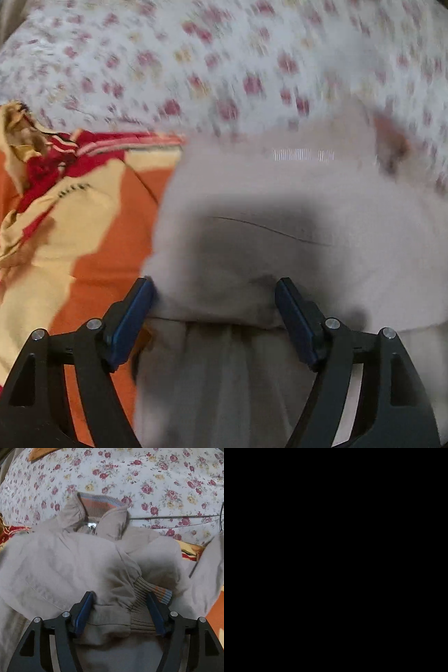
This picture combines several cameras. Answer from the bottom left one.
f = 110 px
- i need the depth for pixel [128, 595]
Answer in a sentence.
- From the viewpoint of this photo, pixel [128, 595] is 104mm away.
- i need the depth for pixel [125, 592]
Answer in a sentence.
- From the viewpoint of this photo, pixel [125, 592] is 104mm away.
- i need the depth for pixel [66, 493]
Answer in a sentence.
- From the viewpoint of this photo, pixel [66, 493] is 233mm away.
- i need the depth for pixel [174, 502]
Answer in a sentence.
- From the viewpoint of this photo, pixel [174, 502] is 194mm away.
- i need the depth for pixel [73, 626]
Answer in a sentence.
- From the viewpoint of this photo, pixel [73, 626] is 61mm away.
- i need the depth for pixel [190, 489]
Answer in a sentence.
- From the viewpoint of this photo, pixel [190, 489] is 175mm away.
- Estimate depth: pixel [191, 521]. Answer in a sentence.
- Looking through the camera, pixel [191, 521] is about 198mm away.
